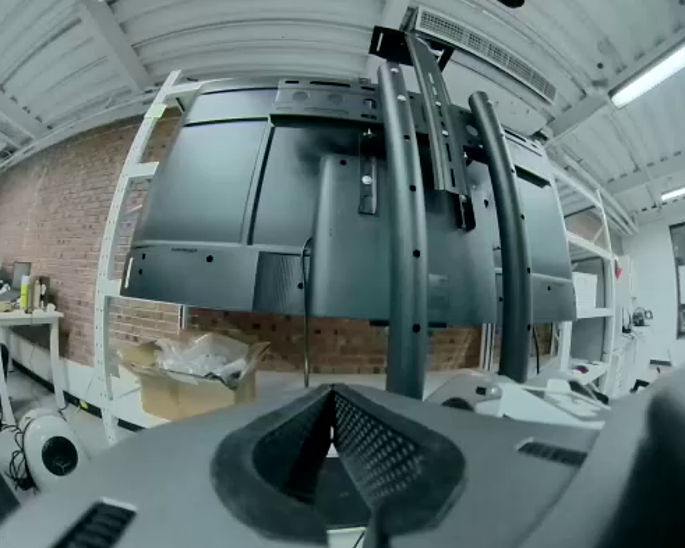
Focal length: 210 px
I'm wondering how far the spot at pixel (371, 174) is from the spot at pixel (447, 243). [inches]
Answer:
That's roughly 7 inches.
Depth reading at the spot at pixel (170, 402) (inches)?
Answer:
18 inches or so.
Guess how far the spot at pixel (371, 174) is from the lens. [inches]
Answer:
Approximately 14 inches.
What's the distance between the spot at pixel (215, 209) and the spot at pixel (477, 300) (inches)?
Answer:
Somewhere around 20 inches.
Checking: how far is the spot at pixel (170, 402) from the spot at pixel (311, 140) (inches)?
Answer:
Somewhere around 32 inches.
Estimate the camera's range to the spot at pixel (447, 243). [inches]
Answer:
Estimated at 14 inches.
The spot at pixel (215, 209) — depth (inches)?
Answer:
About 14 inches from the camera.
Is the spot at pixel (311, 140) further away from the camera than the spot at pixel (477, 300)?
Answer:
yes
